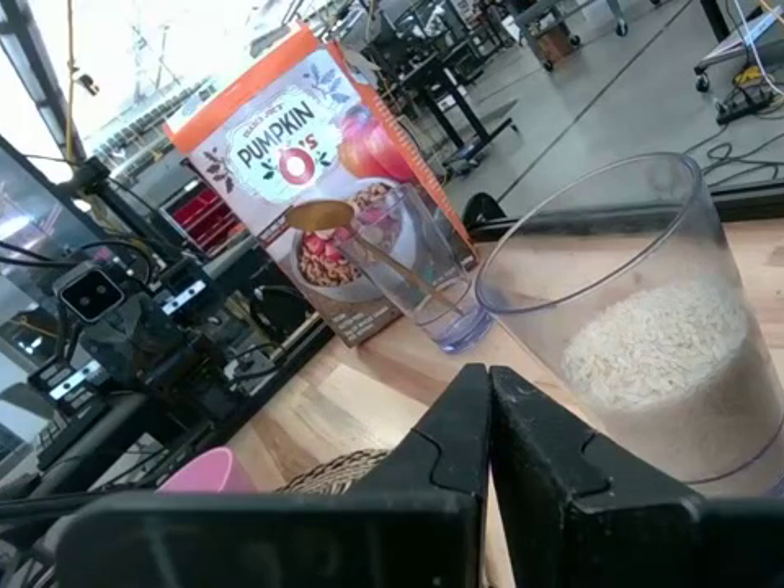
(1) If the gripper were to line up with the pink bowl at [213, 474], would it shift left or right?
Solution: Should be left.
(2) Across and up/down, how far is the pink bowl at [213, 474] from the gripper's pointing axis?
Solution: It's 0.207 m to the left and 0.249 m down in the gripper's frame.
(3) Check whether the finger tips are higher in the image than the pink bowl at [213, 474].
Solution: Yes.
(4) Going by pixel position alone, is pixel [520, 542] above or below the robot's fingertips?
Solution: In the photo, pixel [520, 542] is below the robot's fingertips.
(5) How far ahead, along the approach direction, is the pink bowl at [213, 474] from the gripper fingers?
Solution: About 0.277 m, forward only.
